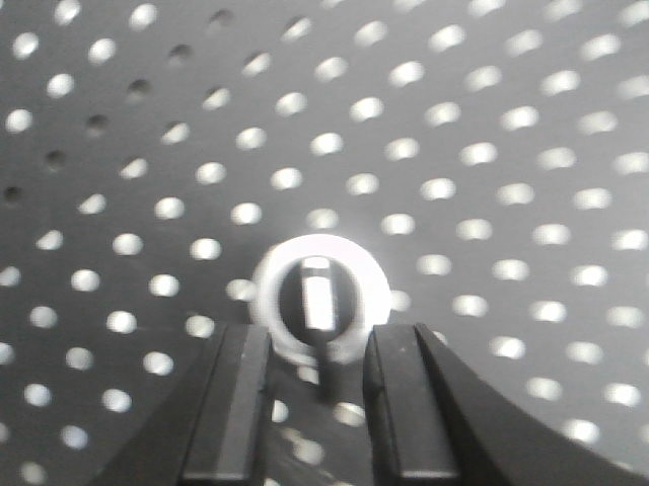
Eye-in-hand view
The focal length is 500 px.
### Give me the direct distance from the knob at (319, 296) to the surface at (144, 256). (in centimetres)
Roughly 6.5 cm.

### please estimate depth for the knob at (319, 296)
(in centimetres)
Roughly 13.6 cm.

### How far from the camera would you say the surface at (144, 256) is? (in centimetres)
Roughly 16.5 cm.

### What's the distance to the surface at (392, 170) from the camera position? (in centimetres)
Roughly 16.4 cm.

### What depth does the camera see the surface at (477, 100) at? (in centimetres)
Roughly 15.6 cm.

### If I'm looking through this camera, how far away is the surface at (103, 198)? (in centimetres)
Roughly 16.5 cm.

